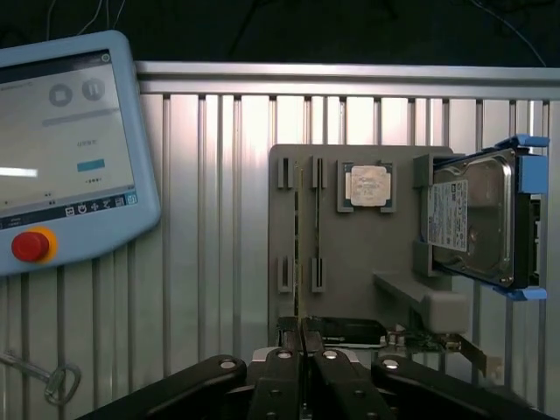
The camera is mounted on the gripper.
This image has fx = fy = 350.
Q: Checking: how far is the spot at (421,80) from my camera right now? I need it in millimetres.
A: Approx. 395 mm
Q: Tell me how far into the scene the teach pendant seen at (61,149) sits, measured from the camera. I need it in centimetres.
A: Approx. 35.3 cm
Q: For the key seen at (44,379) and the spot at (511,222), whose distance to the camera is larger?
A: The key seen at (44,379)
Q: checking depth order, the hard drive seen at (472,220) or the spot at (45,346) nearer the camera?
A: The hard drive seen at (472,220)
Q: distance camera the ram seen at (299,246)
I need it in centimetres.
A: Approx. 37.8 cm
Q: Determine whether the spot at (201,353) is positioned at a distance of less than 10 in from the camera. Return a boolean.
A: False
